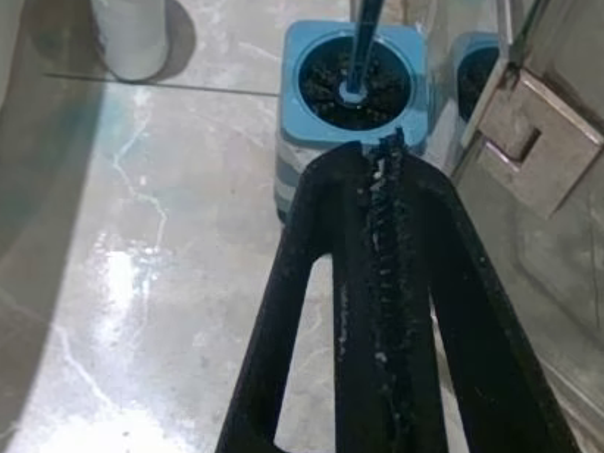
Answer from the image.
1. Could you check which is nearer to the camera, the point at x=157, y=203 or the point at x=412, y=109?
point at x=412, y=109
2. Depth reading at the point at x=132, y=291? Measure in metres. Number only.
0.763
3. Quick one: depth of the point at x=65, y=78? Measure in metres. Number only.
0.835
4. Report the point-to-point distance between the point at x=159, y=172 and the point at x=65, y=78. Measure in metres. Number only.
0.125
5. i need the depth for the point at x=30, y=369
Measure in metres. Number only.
0.730
